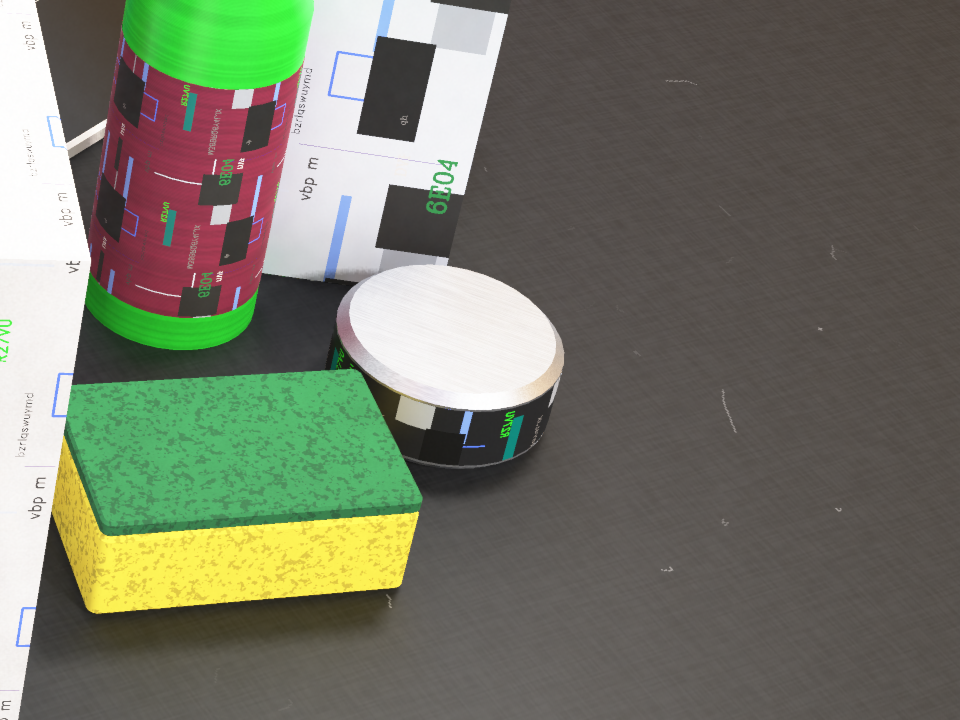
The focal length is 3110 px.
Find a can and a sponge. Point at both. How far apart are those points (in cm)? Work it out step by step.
Can: at (450, 362), depth ≈ 111.6 cm
Sponge: at (231, 490), depth ≈ 102.5 cm
Offset in the image plane ≈ 8.3 cm
Depth offset = 111.6 - 102.5 = 9.1 cm
Straight-line distance = sqrt(offset in the image plane^2 + depth offset^2) = sqrt(8.3^2 + 9.1^2) = 12.3 cm
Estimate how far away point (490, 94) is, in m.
1.334
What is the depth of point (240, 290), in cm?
114.5
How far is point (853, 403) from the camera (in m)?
1.208
